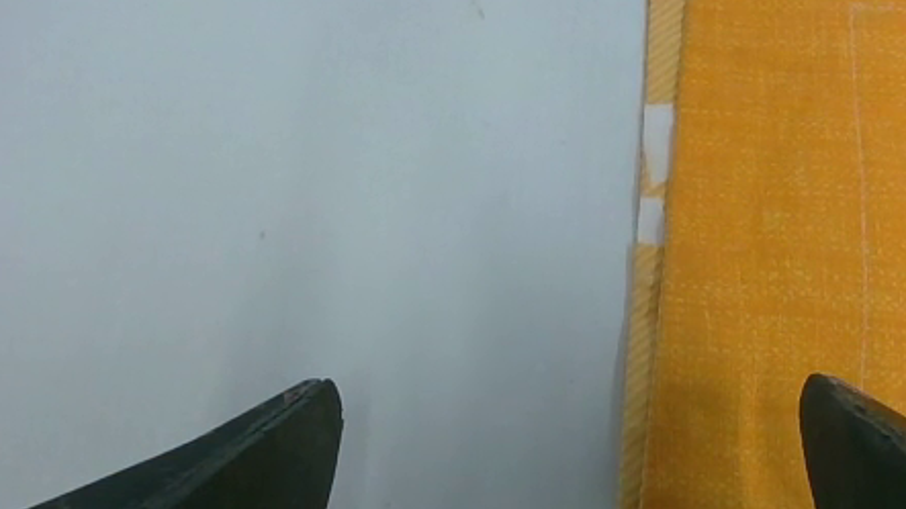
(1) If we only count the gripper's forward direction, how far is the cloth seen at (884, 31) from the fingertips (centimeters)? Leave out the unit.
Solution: 11.4
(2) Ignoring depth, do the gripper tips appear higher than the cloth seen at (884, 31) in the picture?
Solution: no
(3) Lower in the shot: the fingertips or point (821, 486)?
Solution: point (821, 486)
